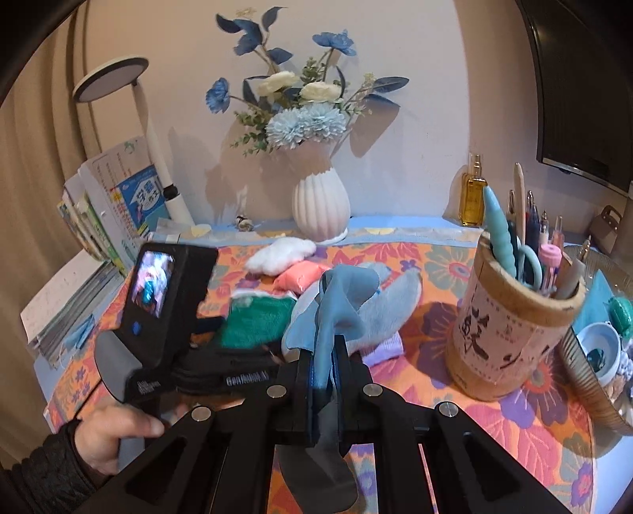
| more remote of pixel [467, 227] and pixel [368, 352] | pixel [467, 227] |
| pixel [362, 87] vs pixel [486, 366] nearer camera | pixel [486, 366] |
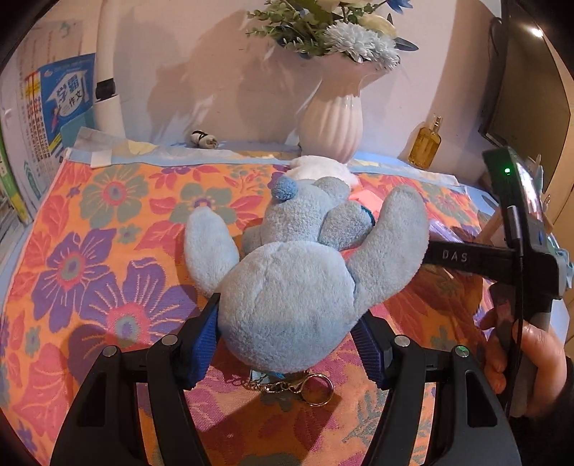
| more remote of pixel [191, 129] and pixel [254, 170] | pixel [191, 129] |
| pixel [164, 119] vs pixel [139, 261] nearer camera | pixel [139, 261] |
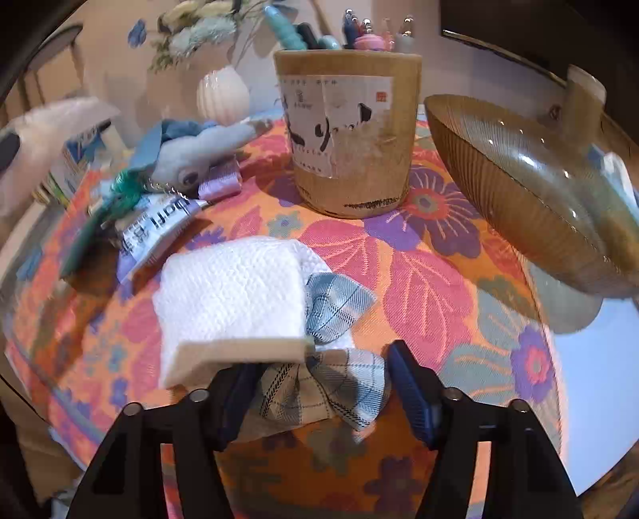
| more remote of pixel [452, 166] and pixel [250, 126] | pixel [250, 126] |
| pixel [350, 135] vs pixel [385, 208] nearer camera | pixel [350, 135] |
